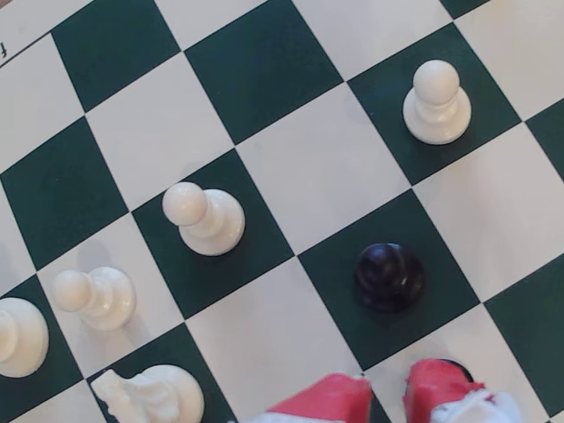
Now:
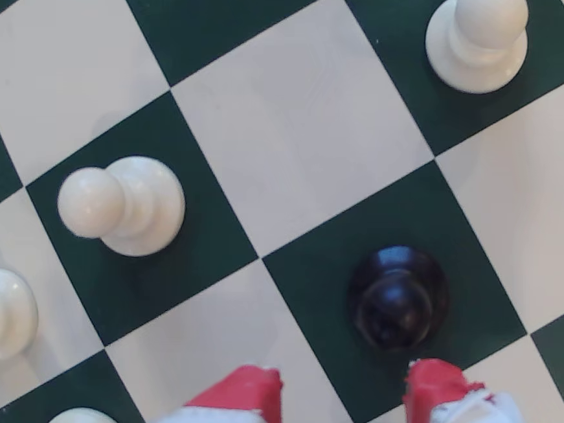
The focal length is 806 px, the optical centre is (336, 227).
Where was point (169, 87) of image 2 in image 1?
[234, 145]
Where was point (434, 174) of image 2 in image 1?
[412, 198]
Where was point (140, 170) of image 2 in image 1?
[215, 195]
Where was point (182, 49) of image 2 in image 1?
[243, 121]
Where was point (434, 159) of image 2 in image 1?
[411, 187]
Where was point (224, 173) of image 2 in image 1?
[272, 200]
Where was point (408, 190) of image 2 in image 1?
[395, 209]
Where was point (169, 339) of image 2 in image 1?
[231, 314]
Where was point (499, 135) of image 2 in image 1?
[455, 170]
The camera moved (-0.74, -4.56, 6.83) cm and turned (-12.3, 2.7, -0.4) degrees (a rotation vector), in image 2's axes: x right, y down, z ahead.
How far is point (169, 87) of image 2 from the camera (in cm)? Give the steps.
In image 1: (234, 145)
Lens distortion: small
With the camera's turn undone = (234, 145) rotated by (12.3, -2.7, 0.4) degrees = (190, -39)
Shift in y = -39 - 87 = -126 px
Pixels from centre = -39 - 227 = -266 px
Depth = (focal length * move down - pixels from centre * move ahead) / shift = (806 * (-4.56) - (-266) * 6.83) / (-126) = (-3675.36 - (-1816.78)) / (-126) = -1858.58 / (-126) = 14.8 cm
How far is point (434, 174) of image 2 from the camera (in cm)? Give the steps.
In image 1: (412, 198)
Lens distortion: small
With the camera's turn undone = (412, 198) rotated by (12.3, -2.7, 0.4) degrees = (376, 21)
Shift in y = 21 - 174 = -153 px
Pixels from centre = 21 - 227 = -206 px
Depth = (focal length * move down - pixels from centre * move ahead) / shift = (806 * (-4.56) - (-206) * 6.83) / (-153) = (-3675.36 - (-1406.98)) / (-153) = -2268.38 / (-153) = 14.8 cm
